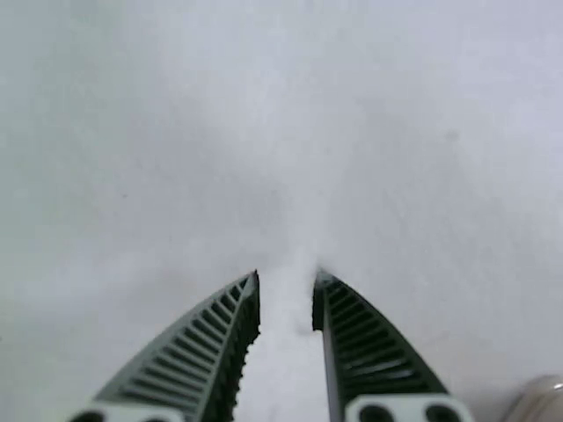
> From the viewpoint of this shot, is the spot at pixel (530, 180) under 59 mm away? (yes/no)
No.
> Say the depth of the spot at pixel (255, 241). No need to be exact. Answer in a sentence.
The spot at pixel (255, 241) is at a depth of 148 mm.
> Report the depth value at the spot at pixel (537, 66). No need to be exact. Answer in a sentence.
Measured from the camera, the spot at pixel (537, 66) is 142 mm away.
> Find the depth of the spot at pixel (68, 232). No need to be exact. Answer in a sentence.
The camera's distance to the spot at pixel (68, 232) comes out to 142 mm.
> what depth is the spot at pixel (120, 37) at
No need to be exact. Answer in a sentence.
The spot at pixel (120, 37) sits 140 mm from the camera.
> If I'm looking through this camera, how far away is the spot at pixel (86, 113)? No need to be exact. Answer in a sentence.
The z-distance from the camera to the spot at pixel (86, 113) is 141 mm.
> At what distance from the camera does the spot at pixel (178, 240) appear? No need to be exact. Answer in a sentence.
The camera sees the spot at pixel (178, 240) at a depth of 147 mm.
